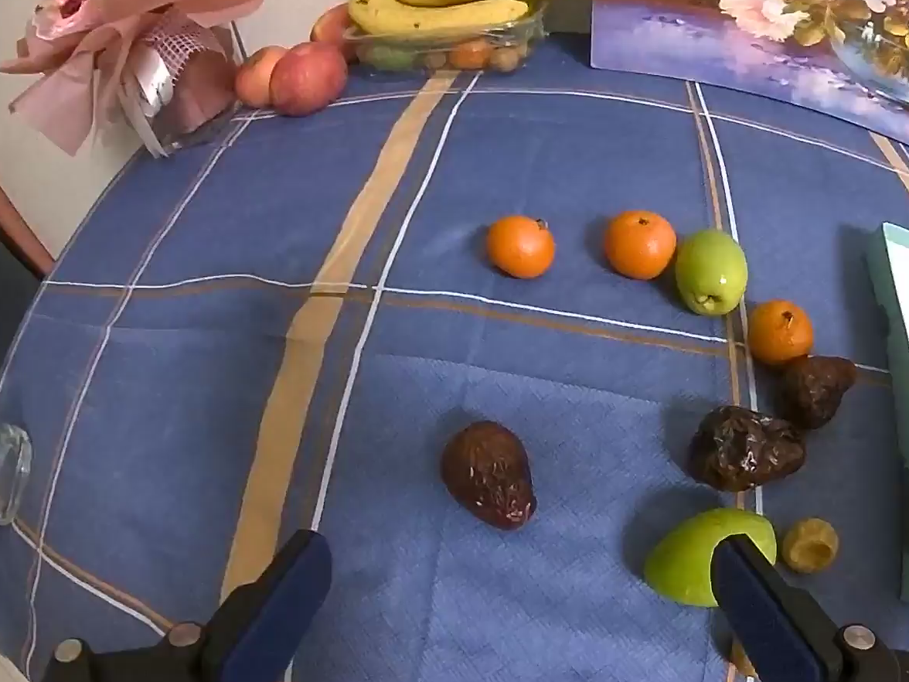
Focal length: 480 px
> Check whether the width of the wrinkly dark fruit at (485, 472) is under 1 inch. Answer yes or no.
No.
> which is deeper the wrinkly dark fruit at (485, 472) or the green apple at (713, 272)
The green apple.
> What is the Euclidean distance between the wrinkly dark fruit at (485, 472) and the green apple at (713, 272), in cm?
14.1 centimeters.
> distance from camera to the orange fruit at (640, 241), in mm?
224 millimeters.
